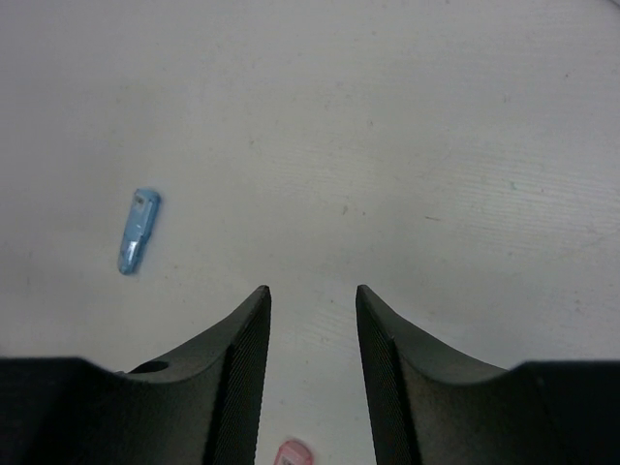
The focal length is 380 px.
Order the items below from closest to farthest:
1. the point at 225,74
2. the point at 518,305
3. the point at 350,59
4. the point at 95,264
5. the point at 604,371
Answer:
the point at 604,371 → the point at 518,305 → the point at 350,59 → the point at 225,74 → the point at 95,264

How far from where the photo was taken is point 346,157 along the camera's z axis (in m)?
0.28

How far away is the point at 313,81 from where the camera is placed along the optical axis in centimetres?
29.3

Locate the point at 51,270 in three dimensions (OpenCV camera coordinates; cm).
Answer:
(-29.8, 3.6, 42.3)

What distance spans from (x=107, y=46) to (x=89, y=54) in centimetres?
2.8

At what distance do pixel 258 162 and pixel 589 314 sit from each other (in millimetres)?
250

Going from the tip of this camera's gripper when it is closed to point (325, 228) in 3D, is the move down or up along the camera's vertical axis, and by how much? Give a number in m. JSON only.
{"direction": "up", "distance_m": 0.026}

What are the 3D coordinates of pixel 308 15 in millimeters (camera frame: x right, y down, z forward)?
(-7, -174, 296)

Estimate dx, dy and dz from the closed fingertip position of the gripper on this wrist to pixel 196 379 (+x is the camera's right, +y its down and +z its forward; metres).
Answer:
(-0.019, 0.006, -0.086)

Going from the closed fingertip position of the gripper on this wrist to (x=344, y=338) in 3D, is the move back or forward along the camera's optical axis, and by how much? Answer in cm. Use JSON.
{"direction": "forward", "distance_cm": 12.8}

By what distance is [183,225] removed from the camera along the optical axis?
34.4cm

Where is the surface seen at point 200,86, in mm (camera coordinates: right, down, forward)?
(-105, -136, 339)

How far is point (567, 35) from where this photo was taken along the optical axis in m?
0.22

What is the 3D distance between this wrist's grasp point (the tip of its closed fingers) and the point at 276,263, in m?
0.16

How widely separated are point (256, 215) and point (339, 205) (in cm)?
7.3

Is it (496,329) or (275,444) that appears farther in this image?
(275,444)

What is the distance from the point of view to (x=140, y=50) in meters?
0.37

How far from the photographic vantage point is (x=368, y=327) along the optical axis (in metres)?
0.11

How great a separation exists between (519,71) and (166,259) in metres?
0.32

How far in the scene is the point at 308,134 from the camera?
0.29 meters

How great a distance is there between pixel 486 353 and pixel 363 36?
235 mm

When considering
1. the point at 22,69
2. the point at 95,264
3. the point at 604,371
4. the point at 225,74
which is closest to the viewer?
the point at 604,371

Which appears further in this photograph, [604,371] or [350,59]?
[350,59]

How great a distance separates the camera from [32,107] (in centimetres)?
44.4

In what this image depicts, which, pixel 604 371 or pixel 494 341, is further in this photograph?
pixel 494 341

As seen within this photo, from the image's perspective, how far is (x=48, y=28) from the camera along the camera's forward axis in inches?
17.11

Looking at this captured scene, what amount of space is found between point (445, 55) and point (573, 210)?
128 mm
